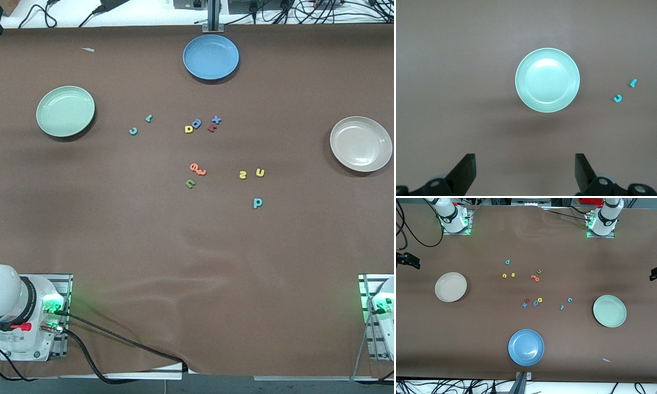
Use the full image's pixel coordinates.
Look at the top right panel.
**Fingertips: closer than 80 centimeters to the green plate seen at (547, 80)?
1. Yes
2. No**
1

